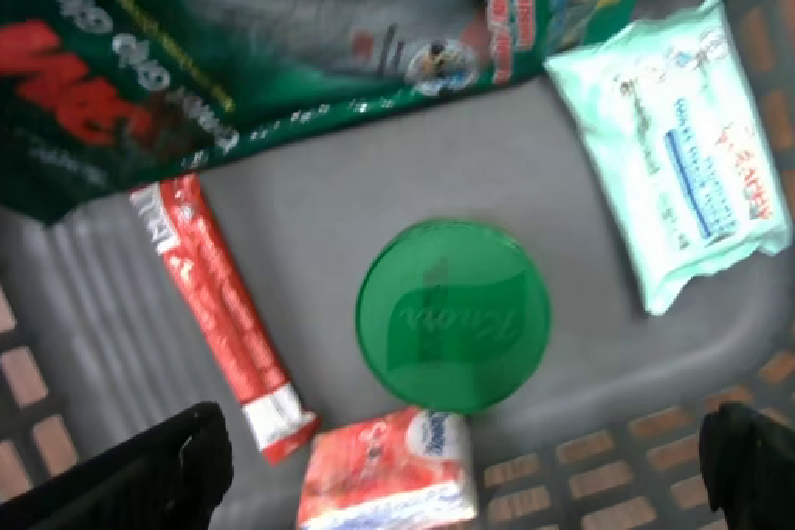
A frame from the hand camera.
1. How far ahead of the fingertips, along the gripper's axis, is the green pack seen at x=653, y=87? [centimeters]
15.2 centimeters
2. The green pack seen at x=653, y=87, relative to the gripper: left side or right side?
right
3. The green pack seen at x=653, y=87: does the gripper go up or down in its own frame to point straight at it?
up
